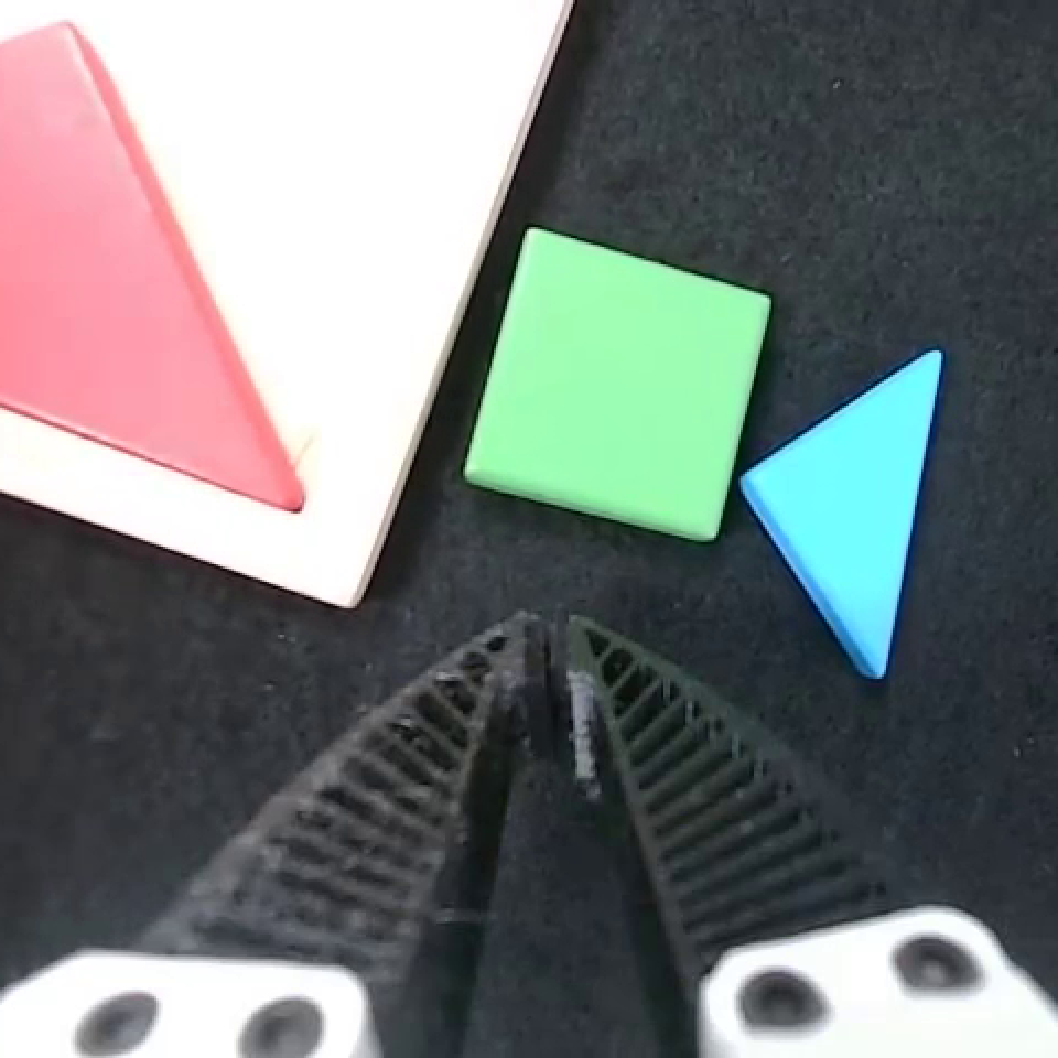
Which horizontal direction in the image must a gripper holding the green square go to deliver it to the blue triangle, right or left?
right
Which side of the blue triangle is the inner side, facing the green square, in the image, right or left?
left
